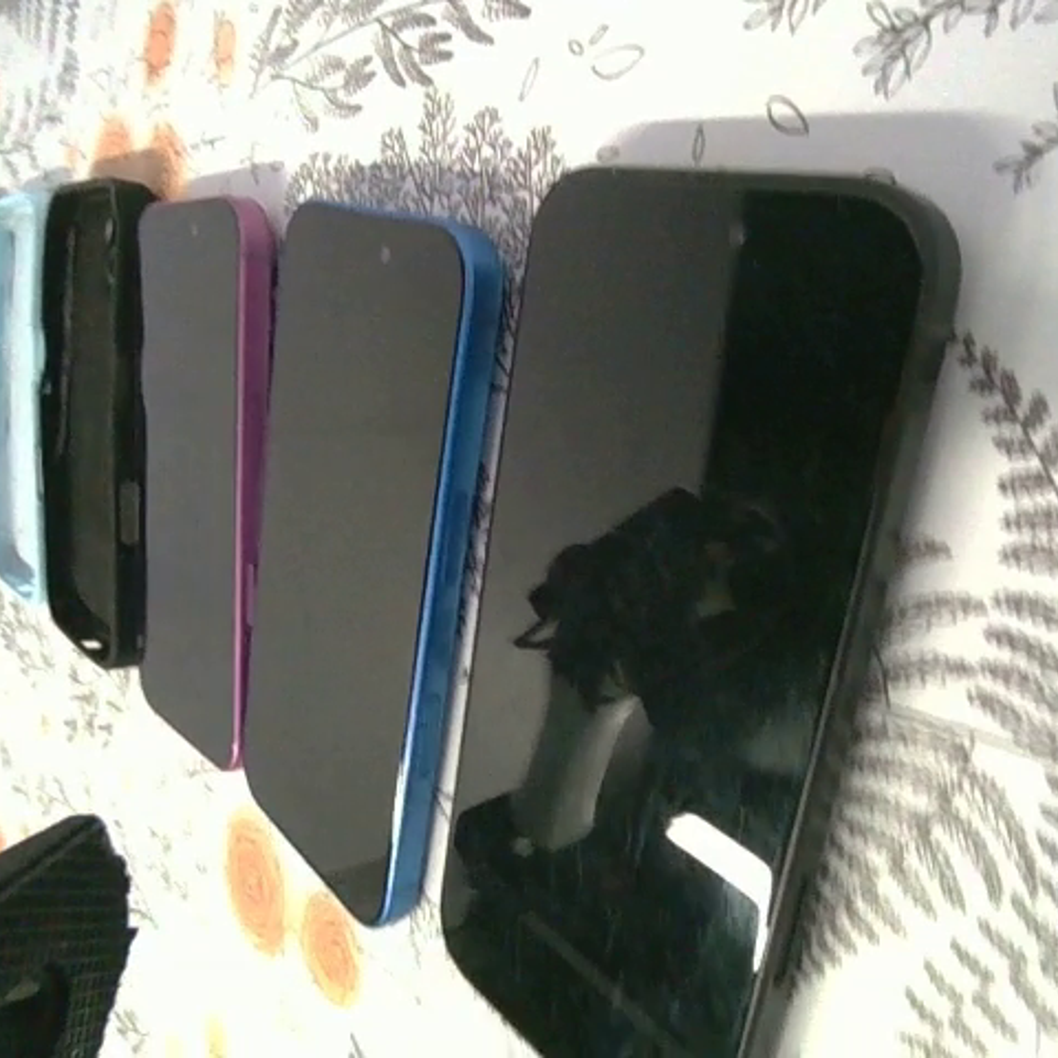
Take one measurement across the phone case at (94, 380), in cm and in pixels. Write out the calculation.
Actual size ≈ 15.2 cm
Opposite edges: (87, 652), (100, 181)
Apparent size = √((100 - 87)² + (652 - 181)²) = 471 px
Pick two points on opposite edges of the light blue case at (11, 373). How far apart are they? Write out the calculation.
Actual size ≈ 14.9 cm
Opposite edges: (10, 587), (12, 194)
Apparent size = √((12 - 10)² + (587 - 194)²) = 393 px
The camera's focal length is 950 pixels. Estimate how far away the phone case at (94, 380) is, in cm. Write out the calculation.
Distance from the camera = focal length × actual size / apparent size = 950 × 15.2 / 471 = 30.7 cm
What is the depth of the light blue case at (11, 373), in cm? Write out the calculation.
Distance from the camera = focal length × actual size / apparent size = 950 × 14.9 / 393 = 36.0 cm
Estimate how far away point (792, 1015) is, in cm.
13.5
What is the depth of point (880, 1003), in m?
0.125
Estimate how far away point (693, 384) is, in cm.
13.2
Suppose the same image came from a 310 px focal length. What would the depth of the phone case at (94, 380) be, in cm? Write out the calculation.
Distance from the camera = focal length × actual size / apparent size = 310 × 15.2 / 471 = 10.0 cm
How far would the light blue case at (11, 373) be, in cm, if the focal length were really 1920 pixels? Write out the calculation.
Distance from the camera = focal length × actual size / apparent size = 1920 × 14.9 / 393 = 72.8 cm
